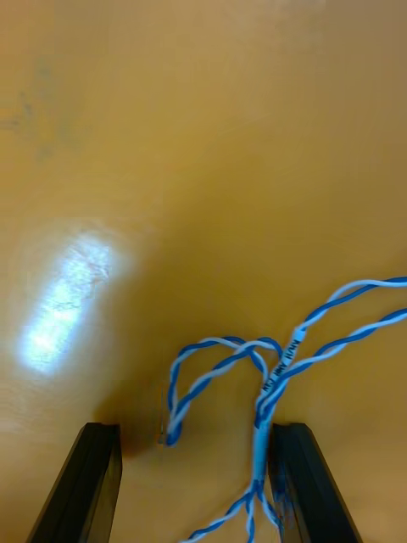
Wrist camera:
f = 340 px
1. Tell me the distance from the viewpoint to the spot at column 316, row 14.
From the lens, the spot at column 316, row 14 is about 6.4 cm away.
2. Could you estimate how far the spot at column 252, row 95 is from the camera?
The spot at column 252, row 95 appears at a camera distance of 7.0 cm.
3. Could you estimate how far the spot at column 191, row 310 is from the camera?
The spot at column 191, row 310 has a depth from the camera of 8.7 cm.
4. Give me the direct distance from the spot at column 153, row 24 to the spot at column 316, row 14.
distance from the spot at column 153, row 24 to the spot at column 316, row 14 is roughly 3.2 cm
5. Report the depth value at the spot at column 153, row 24.
The spot at column 153, row 24 sits 6.7 cm from the camera.
